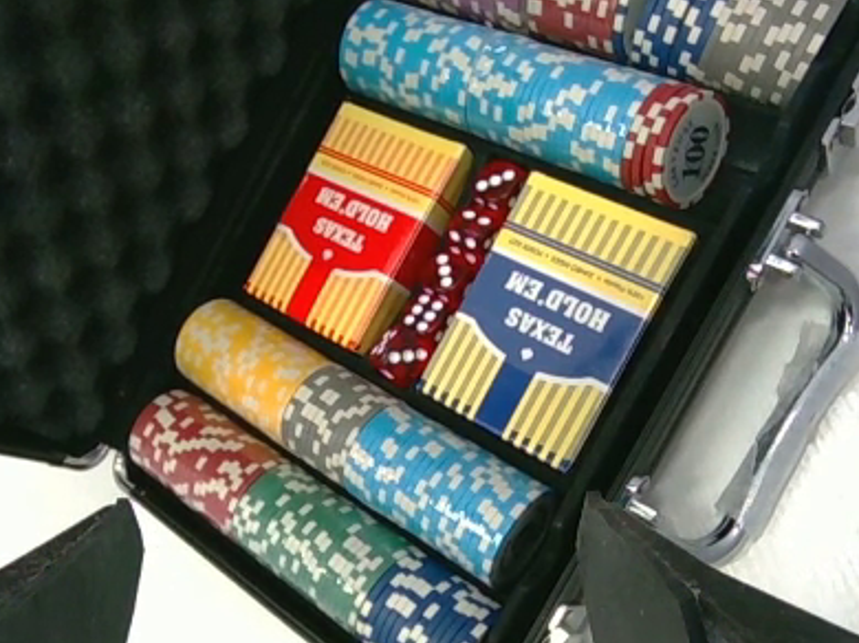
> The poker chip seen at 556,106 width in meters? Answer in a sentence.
Side to side, the width of the poker chip seen at 556,106 is about 0.037m.
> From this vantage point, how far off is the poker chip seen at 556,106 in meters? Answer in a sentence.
The camera sees the poker chip seen at 556,106 at a depth of 0.302m.
